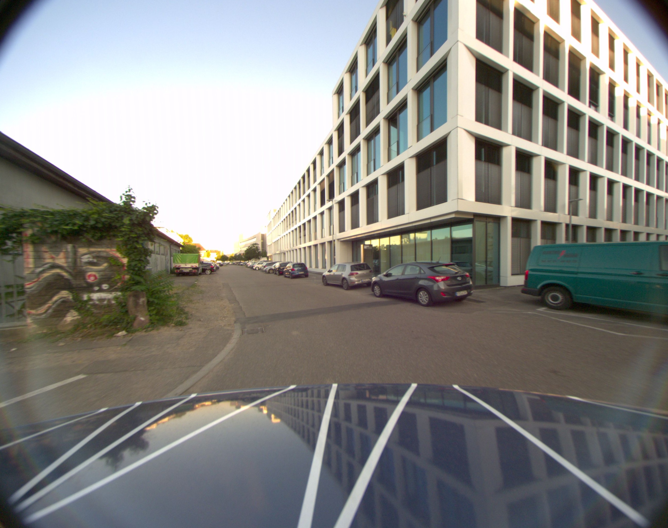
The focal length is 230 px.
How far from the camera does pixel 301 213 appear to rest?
3706 cm

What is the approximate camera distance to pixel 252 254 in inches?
2321

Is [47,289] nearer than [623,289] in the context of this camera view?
Yes

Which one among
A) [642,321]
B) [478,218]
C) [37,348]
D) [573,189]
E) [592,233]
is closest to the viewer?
[37,348]

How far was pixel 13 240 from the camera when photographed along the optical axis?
439 cm

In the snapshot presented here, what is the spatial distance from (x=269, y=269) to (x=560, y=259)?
2829cm

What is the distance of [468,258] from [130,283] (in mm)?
42403

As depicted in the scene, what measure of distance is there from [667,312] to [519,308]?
2.79m

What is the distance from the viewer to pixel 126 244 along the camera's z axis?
16.0ft

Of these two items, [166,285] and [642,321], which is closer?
[166,285]

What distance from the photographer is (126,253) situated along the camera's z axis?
4.90 metres

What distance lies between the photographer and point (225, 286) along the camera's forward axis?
1591 centimetres

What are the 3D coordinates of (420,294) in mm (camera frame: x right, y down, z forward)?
(2803, 910, 7692)

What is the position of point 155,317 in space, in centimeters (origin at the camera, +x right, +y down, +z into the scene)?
(-405, 114, 529)

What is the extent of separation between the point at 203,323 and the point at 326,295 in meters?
6.09

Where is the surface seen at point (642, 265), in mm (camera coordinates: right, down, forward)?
(7109, -29, 5421)

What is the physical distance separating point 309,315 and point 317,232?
20.6 m

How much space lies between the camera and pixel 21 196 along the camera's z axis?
229 inches

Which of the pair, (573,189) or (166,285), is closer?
(166,285)

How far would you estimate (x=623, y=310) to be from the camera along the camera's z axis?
5664 millimetres

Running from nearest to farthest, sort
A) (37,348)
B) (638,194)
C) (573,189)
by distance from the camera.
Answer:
(37,348)
(573,189)
(638,194)

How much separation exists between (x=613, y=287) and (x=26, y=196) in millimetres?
14862

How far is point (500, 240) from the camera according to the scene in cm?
1126
